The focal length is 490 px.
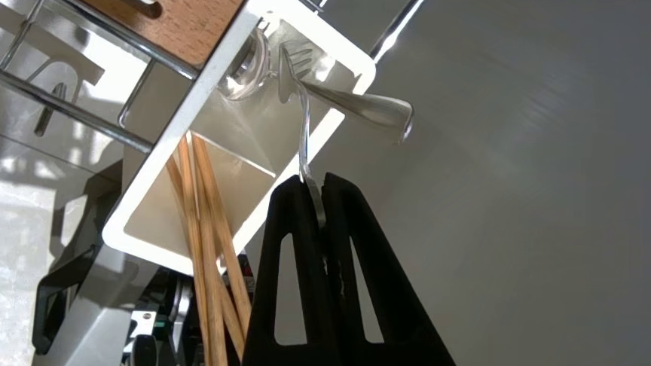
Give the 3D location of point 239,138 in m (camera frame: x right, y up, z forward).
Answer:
(-0.049, 0.024, 0.272)

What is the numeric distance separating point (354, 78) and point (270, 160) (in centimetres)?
6.5

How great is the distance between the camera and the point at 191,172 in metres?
0.304

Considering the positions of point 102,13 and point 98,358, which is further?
point 98,358

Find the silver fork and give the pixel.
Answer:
[304,128]

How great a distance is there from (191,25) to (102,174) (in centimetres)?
72.3

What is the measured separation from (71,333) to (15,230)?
278mm

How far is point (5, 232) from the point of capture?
0.848 meters

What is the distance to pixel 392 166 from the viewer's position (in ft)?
1.028

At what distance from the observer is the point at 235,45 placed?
217mm

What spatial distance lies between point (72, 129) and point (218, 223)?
64.7 cm

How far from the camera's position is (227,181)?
1.004 feet

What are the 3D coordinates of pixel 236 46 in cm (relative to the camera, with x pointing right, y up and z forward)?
(-4.0, 6.0, 21.7)

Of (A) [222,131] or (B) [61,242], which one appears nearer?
(A) [222,131]

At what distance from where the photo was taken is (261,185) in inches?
11.27

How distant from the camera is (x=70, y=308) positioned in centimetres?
69.5

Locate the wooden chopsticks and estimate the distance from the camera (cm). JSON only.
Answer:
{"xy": [203, 241], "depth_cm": 27.9}

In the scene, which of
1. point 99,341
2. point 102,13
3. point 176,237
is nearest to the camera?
point 102,13

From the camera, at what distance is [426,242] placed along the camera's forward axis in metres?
0.274

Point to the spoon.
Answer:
(376, 108)
